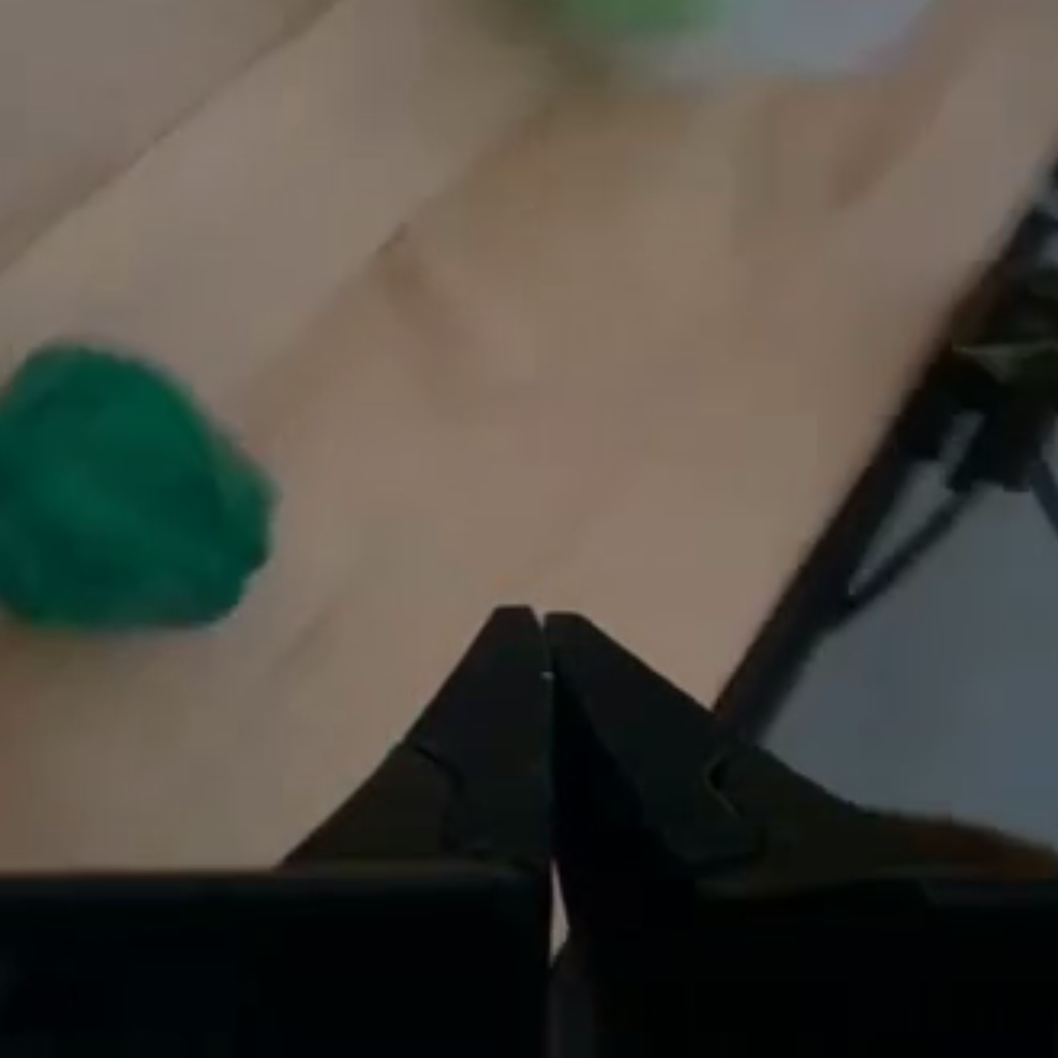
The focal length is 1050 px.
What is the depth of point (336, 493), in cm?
23.2
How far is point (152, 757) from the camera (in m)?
0.209
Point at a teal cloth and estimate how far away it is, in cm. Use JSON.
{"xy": [104, 500], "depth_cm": 17.3}
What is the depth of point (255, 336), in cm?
22.3
